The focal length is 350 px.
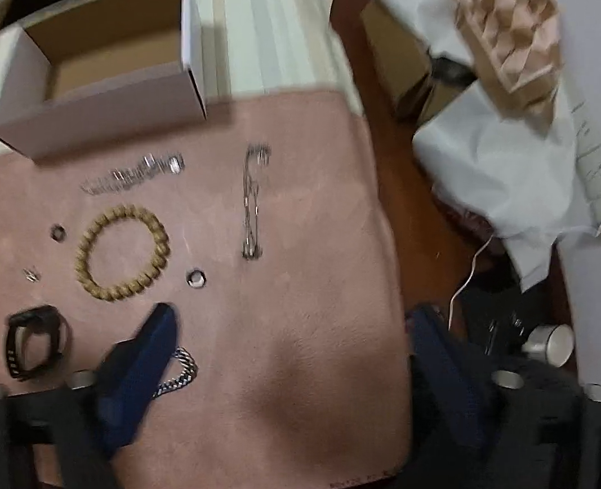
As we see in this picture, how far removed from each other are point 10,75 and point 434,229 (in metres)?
0.762

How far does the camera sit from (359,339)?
0.792 ft

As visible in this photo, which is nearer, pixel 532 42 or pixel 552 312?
pixel 532 42

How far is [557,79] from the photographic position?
458 mm

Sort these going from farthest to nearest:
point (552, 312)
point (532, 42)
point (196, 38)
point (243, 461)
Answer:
point (552, 312), point (532, 42), point (196, 38), point (243, 461)

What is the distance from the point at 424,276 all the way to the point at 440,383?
65.0 centimetres

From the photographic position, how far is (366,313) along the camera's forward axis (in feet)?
0.803

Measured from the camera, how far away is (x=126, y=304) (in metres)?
0.234

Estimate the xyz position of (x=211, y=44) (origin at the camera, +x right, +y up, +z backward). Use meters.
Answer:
(-0.083, 0.184, -0.277)

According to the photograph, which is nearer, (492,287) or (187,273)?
(187,273)

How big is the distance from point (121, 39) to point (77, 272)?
0.745 ft

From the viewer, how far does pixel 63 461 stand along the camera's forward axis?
47 millimetres

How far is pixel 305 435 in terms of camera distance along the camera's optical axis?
0.226 m

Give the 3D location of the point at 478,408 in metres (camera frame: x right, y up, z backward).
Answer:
(0.040, -0.038, -0.065)

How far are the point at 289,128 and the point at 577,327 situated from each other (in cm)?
80.4

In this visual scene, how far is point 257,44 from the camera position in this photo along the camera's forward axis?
27.9 cm

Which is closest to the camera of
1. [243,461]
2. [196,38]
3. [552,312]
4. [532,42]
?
[243,461]

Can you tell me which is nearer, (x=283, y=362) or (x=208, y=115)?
(x=283, y=362)

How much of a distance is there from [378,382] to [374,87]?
72.9 cm

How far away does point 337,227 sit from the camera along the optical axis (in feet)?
0.834

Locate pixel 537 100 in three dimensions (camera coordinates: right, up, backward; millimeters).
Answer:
(436, 251, -484)

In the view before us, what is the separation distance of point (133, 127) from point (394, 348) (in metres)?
0.267

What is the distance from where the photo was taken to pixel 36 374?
213mm
